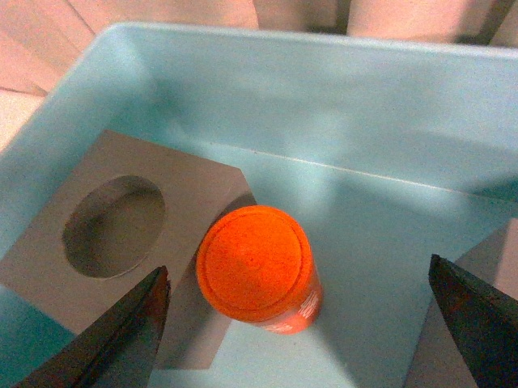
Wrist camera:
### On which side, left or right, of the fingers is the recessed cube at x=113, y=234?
left

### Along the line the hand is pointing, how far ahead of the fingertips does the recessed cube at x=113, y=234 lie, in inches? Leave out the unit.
2.0

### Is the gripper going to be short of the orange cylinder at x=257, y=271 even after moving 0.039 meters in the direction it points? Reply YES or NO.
NO

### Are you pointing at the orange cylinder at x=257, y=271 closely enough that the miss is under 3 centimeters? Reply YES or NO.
YES

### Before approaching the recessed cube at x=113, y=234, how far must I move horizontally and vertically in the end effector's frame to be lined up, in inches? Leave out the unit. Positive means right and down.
-3.1, 1.0

